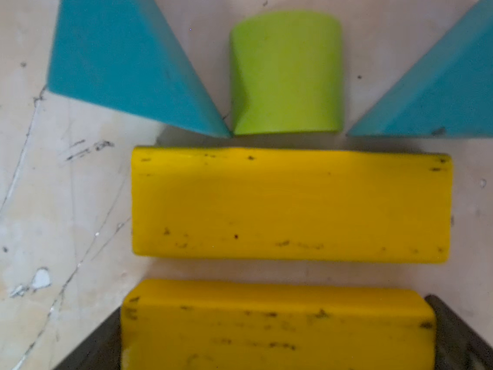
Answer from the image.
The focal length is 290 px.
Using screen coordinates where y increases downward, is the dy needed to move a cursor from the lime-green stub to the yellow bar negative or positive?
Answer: positive
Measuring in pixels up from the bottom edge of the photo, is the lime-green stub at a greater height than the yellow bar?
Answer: yes
